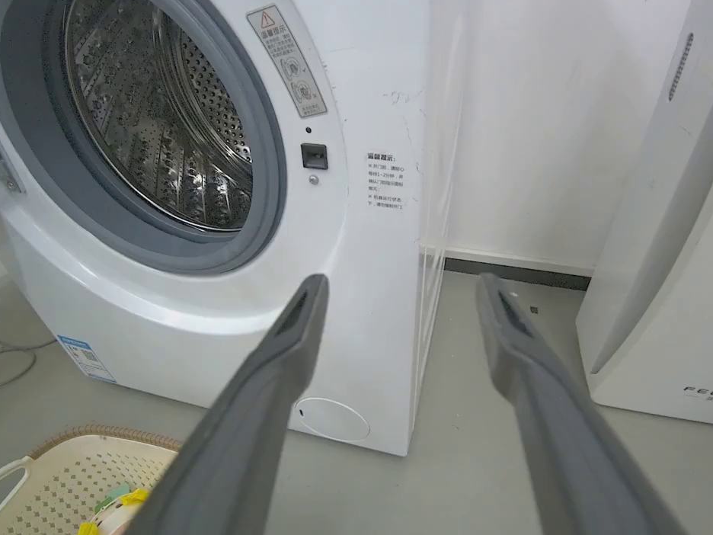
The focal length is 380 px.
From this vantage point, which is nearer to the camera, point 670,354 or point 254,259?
point 254,259

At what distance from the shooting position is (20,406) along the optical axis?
72.6cm

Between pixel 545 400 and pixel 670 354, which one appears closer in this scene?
pixel 545 400

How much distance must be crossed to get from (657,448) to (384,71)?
2.354 feet

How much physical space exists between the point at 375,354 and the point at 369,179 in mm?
219

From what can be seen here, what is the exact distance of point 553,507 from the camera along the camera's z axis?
0.06 metres

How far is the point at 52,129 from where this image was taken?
0.47 m

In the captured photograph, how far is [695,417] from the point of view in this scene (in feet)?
1.85

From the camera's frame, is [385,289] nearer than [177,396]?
Yes

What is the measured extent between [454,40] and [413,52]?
0.650 feet

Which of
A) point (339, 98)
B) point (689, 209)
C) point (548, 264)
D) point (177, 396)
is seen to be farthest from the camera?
point (548, 264)

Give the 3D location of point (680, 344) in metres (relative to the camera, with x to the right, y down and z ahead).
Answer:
(0.461, 0.111, 0.483)

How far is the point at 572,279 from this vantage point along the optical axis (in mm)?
849

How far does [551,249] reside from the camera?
82.9cm

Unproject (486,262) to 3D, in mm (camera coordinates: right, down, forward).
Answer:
(317, -11, 891)

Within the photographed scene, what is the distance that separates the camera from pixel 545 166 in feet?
2.40

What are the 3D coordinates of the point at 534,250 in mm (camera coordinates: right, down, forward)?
(416, -40, 841)

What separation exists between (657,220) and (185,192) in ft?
2.33

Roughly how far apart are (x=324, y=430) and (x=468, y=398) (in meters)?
0.27

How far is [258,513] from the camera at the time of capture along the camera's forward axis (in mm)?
67

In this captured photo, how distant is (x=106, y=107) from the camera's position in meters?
0.55

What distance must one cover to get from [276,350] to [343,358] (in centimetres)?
38.6

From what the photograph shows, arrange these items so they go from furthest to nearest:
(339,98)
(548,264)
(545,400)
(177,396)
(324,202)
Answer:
(548,264)
(177,396)
(324,202)
(339,98)
(545,400)
